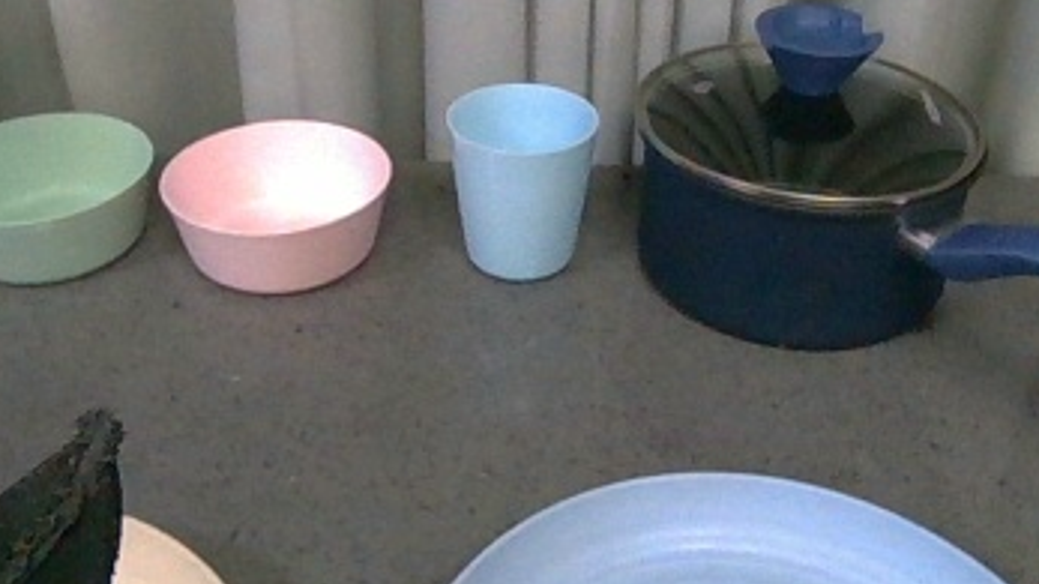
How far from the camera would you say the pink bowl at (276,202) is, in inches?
26.1 inches
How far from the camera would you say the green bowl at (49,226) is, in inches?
23.2 inches
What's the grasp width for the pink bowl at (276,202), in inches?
4.3 inches
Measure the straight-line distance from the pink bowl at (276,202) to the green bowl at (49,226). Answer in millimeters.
124 millimeters
